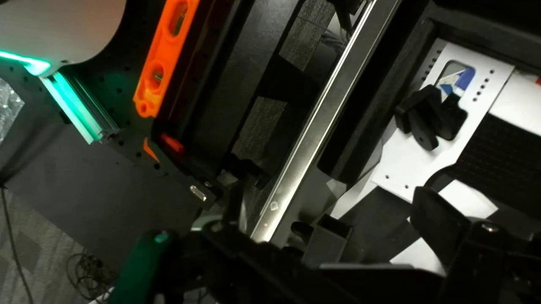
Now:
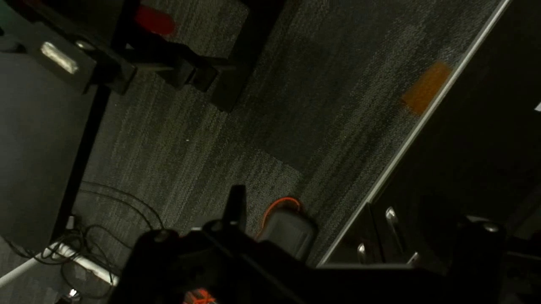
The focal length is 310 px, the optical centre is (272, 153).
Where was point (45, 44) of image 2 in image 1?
[192, 186]
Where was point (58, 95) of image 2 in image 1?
[181, 199]
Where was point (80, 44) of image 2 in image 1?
[206, 184]
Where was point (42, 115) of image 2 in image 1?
[169, 210]
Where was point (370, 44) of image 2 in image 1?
hidden
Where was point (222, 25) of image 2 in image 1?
[267, 105]
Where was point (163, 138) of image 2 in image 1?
hidden
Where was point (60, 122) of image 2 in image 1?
[179, 214]
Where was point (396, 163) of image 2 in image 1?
hidden
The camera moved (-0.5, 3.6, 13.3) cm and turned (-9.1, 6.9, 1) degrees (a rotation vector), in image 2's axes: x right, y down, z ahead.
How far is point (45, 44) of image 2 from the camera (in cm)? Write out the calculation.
Same point in image 1: (192, 186)
Lens distortion: small
Without the rotation = (192, 186) rotated by (9.1, -6.9, -1) degrees = (151, 139)
Disparity in x = 151 - 45 = 106 px
Pixels from centre = 151 - 272 = -121 px
Depth = (focal length × move right - pixels from centre × move ahead) / disparity = (310 × (-0.5) - (-121) × 13.3) / 106 = (-155 - (-1609.3)) / 106 = 1454.3 / 106 = 13.7 cm
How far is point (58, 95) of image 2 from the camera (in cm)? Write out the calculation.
Same point in image 1: (181, 199)
Lens distortion: small
Without the rotation = (181, 199) rotated by (9.1, -6.9, -1) degrees = (140, 152)
Disparity in x = 140 - 58 = 82 px
Pixels from centre = 140 - 272 = -132 px
Depth = (focal length × move right - pixels from centre × move ahead) / disparity = (310 × (-0.5) - (-132) × 13.3) / 82 = (-155 - (-1755.6)) / 82 = 1600.6 / 82 = 19.5 cm
